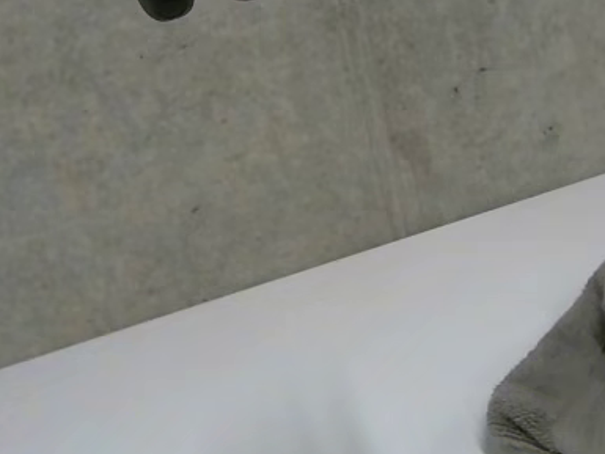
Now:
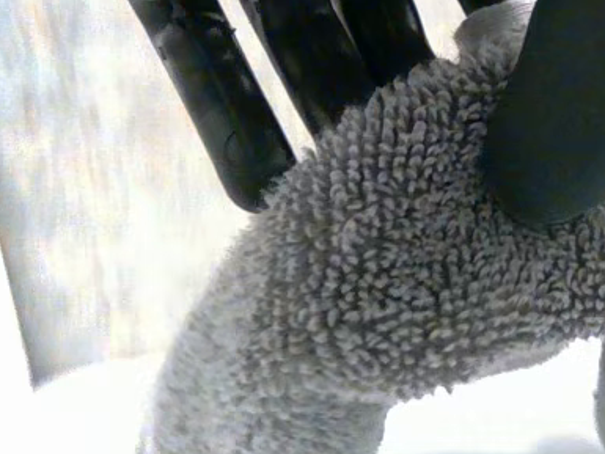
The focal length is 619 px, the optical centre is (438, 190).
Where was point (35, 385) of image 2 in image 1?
out of view
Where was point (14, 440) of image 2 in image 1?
out of view
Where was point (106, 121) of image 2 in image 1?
out of view
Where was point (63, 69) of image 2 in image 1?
out of view
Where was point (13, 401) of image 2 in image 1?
out of view
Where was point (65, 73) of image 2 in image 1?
out of view
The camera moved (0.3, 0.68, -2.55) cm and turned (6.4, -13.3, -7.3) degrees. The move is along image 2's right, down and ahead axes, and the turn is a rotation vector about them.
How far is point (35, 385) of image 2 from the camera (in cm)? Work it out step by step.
Same point in image 1: out of view, so can't triangulate
Depth ≈ 66.7 cm
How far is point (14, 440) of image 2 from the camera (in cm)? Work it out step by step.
Same point in image 1: out of view, so can't triangulate
Depth ≈ 54.8 cm
